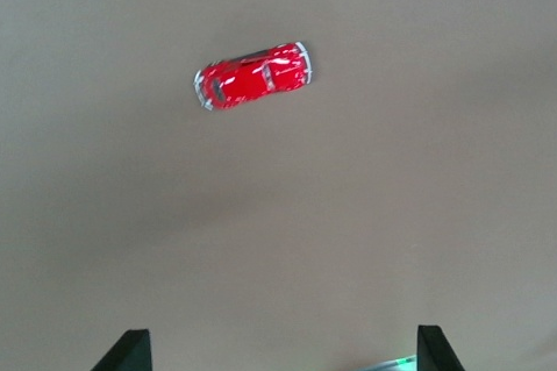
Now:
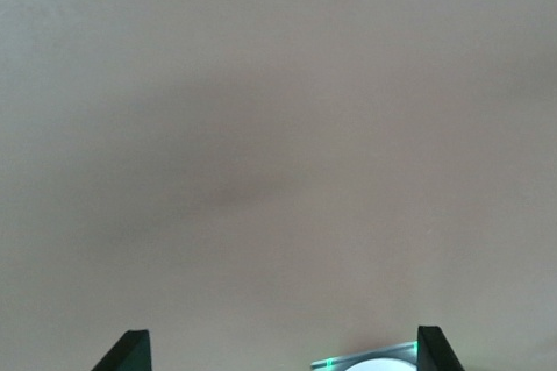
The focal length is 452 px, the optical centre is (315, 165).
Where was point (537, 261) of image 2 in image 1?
[521, 270]
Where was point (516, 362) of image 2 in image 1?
out of view
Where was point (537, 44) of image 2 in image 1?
[516, 52]
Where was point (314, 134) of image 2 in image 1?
[293, 148]
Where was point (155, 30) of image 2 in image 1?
[122, 42]
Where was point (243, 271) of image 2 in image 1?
[221, 294]
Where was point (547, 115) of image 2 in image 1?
[527, 123]
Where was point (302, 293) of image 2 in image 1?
[284, 314]
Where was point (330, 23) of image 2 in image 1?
[308, 33]
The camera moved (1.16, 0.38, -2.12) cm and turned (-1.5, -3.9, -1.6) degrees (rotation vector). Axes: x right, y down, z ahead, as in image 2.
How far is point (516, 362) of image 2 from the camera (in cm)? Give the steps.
Same point in image 1: out of view, so can't triangulate
Depth by eye ~ 68.4 cm
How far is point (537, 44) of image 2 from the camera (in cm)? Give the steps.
Same point in image 1: (516, 52)
Lens distortion: small
With the camera's turn undone = (516, 52) rotated by (1.5, 3.9, 1.6) degrees = (559, 42)
Shift in x = 559 - 537 = 22 px
Pixels from centre = 559 - 315 = 244 px
Depth = (focal length * move right - pixels from centre * move ahead) / shift = (452 * 1.16 - 244 * (-2.12)) / 22 = (524.32 - (-517.28)) / 22 = 1041.6 / 22 = 47.3 cm
